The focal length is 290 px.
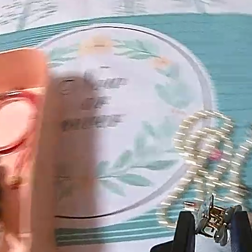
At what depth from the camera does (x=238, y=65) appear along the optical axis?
0.250 m

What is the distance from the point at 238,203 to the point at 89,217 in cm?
10.1

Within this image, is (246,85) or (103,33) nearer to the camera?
(246,85)

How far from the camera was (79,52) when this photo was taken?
275 mm

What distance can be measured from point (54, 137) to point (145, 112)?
2.89 inches

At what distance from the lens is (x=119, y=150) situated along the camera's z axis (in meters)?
0.211

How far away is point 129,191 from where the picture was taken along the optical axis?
19.2 centimetres

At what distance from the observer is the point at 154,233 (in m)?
0.175

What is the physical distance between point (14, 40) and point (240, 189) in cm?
27.5

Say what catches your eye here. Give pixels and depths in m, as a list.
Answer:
- small gold earring (215,223): 0.117 m

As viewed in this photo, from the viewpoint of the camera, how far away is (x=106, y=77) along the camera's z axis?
0.829ft

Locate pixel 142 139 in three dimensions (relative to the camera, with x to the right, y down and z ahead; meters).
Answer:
(0.012, 0.010, 0.215)

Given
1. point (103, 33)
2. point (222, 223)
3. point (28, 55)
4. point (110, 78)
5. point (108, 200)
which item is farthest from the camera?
point (103, 33)

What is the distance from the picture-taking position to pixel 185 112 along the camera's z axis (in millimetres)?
225

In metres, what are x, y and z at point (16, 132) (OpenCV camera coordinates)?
(-0.091, 0.004, 0.226)

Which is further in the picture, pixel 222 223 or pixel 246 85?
pixel 246 85

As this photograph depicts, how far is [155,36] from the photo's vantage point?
28.1 cm
